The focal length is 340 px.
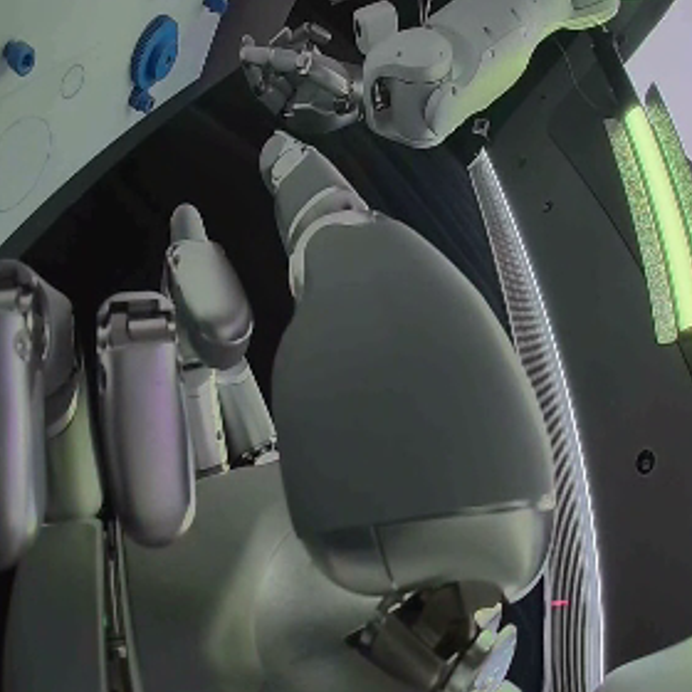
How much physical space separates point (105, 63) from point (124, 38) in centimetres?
2.4

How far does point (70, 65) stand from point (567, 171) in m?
2.373

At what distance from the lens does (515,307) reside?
166.7cm

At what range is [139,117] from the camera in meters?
0.266

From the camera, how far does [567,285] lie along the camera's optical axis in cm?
152.4

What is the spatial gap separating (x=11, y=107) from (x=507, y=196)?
2569mm

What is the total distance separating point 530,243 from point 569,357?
0.692 m

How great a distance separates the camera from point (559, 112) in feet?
6.434

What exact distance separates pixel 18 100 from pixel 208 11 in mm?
247

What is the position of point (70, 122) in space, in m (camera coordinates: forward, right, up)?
(0.164, -0.201, 0.127)

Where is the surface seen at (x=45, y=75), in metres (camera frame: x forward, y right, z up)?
(0.115, -0.177, 0.124)

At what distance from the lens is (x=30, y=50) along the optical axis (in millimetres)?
79

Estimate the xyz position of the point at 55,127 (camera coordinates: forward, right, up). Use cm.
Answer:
(15.1, -20.2, 11.7)

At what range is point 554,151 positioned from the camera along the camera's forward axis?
1.896m

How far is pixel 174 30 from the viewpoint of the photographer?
21.0cm

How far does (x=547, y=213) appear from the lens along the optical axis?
179.6cm

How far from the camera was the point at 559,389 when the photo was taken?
135.1 cm

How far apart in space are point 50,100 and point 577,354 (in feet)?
5.762
